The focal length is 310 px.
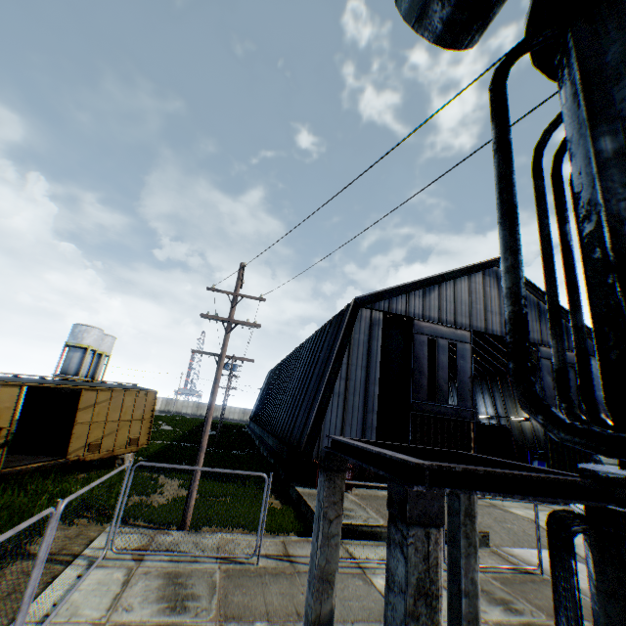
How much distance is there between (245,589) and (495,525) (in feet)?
39.9

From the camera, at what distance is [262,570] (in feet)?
26.4

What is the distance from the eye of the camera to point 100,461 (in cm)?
1792

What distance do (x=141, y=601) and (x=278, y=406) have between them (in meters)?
26.2

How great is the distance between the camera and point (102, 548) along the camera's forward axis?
8.10m

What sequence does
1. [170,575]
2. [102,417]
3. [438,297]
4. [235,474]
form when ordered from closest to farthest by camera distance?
[170,575] < [102,417] < [235,474] < [438,297]

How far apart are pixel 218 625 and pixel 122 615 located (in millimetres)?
1765

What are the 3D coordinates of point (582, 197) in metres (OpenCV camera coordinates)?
(1.41, -0.61, 1.64)

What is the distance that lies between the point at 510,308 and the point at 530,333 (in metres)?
27.0

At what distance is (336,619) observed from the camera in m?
6.48

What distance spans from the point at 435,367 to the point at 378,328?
499 cm

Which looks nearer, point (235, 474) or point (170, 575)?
point (170, 575)

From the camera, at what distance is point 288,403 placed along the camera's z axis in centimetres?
2728

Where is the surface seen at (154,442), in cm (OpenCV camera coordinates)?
(-1358, 1108, 2675)

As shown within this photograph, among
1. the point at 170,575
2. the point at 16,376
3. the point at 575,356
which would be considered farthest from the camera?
the point at 16,376

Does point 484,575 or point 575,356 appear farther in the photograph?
point 484,575

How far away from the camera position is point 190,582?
7102 mm

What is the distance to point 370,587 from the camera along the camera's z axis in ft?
26.0

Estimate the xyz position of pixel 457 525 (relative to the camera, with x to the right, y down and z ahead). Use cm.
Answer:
(214, 316, 465)

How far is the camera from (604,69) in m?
1.13

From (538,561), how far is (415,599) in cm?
1211

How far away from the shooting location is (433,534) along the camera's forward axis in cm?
237

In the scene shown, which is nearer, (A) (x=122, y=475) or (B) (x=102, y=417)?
(A) (x=122, y=475)
